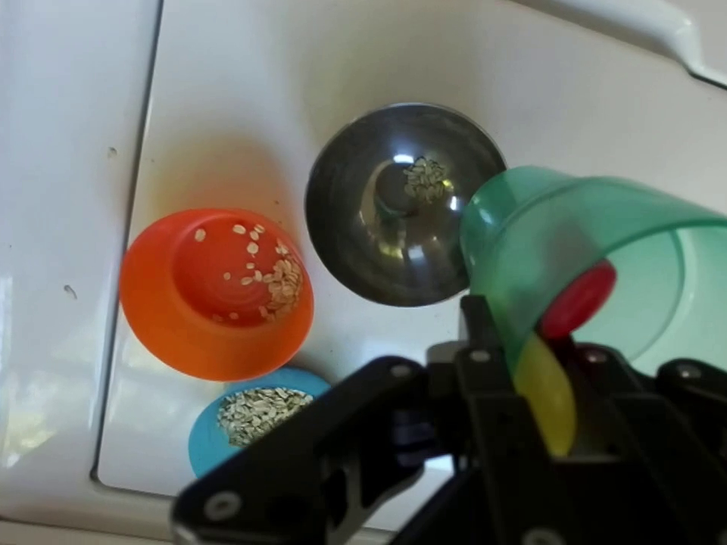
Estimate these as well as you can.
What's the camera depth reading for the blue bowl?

420 mm

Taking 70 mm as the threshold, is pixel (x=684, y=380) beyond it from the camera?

yes

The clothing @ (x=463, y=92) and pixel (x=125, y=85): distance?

not in view

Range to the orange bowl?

396 mm

